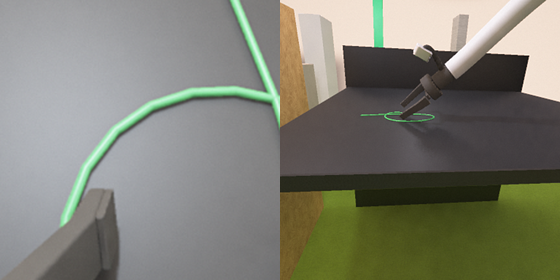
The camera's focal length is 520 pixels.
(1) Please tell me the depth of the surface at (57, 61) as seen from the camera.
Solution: 189 mm
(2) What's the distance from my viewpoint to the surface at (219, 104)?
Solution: 185 mm
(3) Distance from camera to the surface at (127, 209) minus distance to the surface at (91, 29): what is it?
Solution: -27 mm
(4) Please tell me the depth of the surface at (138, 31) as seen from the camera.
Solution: 196 mm
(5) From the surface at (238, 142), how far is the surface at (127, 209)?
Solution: 45 mm
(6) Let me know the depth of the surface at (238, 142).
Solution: 180 mm
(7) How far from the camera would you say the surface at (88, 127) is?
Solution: 179 mm
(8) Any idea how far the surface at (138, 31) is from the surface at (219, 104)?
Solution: 41 mm
